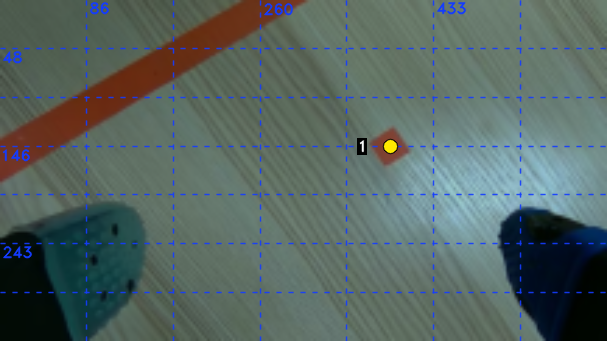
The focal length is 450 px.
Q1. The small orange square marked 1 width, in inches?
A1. 0.8 in.

